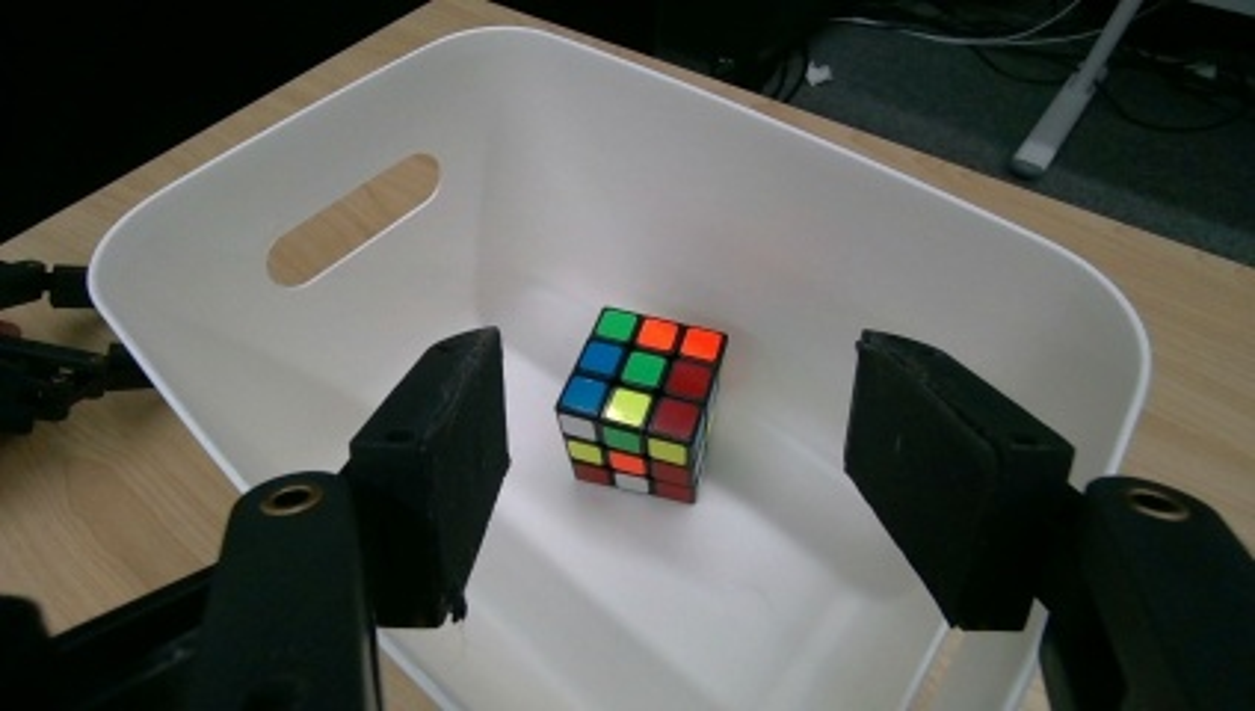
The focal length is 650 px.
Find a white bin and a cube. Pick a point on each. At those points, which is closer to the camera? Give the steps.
White bin: at (637, 199), depth ≈ 27.6 cm
Cube: at (634, 407), depth ≈ 24.7 cm
Comparison: 24.7 < 27.6
Answer: cube
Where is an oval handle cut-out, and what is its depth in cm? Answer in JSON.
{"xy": [312, 247], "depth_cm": 39.9}
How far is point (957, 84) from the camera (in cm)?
156.4
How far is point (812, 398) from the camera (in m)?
0.28
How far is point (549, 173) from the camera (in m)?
0.30
